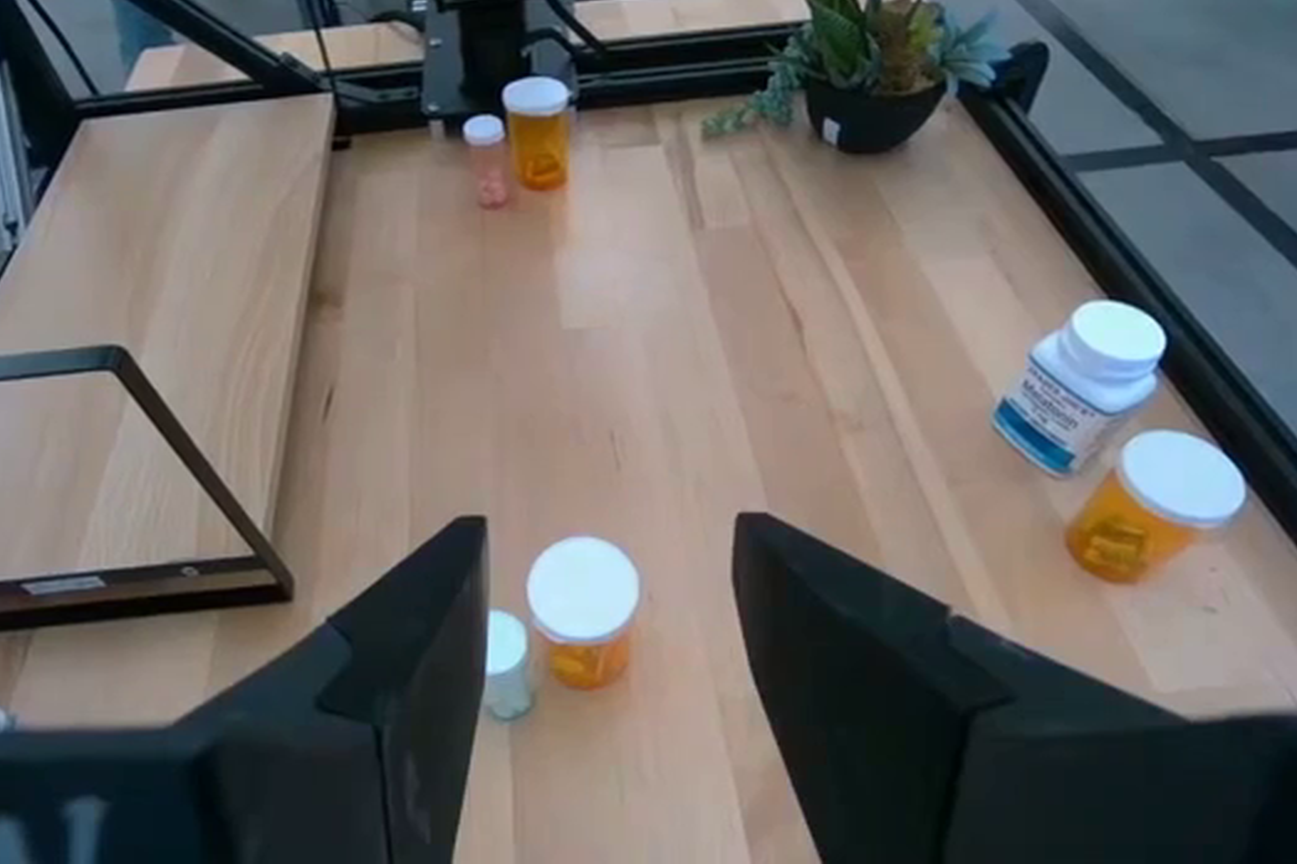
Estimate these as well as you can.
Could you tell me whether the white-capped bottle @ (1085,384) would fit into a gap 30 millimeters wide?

No.

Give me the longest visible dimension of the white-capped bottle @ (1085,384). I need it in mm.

88

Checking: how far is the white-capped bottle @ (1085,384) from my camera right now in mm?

375

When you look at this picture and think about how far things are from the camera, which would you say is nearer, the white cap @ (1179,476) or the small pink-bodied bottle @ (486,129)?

white cap

